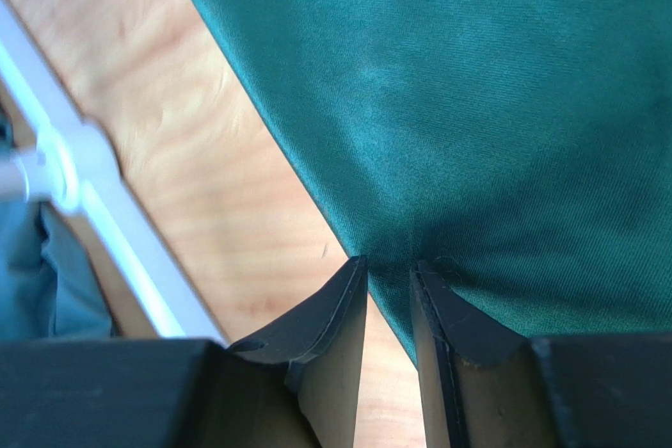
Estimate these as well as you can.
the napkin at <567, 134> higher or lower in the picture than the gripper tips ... higher
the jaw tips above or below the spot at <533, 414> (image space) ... above
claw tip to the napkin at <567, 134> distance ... 73 millimeters
